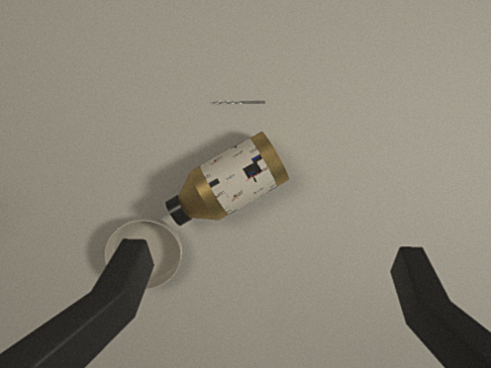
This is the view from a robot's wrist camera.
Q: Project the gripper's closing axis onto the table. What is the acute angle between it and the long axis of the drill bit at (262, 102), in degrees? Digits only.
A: 3
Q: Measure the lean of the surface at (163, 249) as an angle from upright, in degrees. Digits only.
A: 90
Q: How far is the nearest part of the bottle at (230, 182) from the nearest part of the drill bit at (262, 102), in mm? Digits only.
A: 36
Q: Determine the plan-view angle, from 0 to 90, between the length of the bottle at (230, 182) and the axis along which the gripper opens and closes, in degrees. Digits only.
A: 31
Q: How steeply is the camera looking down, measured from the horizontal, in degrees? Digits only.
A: 80
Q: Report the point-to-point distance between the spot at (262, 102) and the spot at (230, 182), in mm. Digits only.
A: 106
